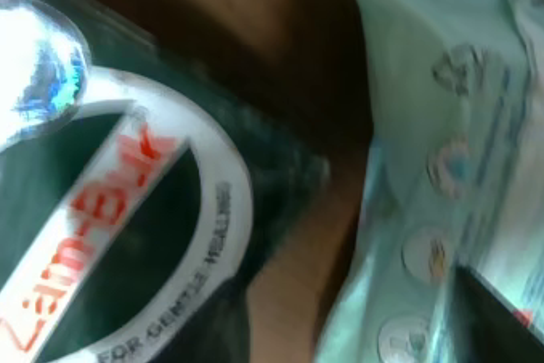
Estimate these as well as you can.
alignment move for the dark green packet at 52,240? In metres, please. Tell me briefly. Adjust 0.042 m to the left and 0.024 m up.
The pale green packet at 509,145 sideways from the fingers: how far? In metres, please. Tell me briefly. Approximately 0.031 m to the right.
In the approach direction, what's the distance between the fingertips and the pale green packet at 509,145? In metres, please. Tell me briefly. Roughly 0.012 m.
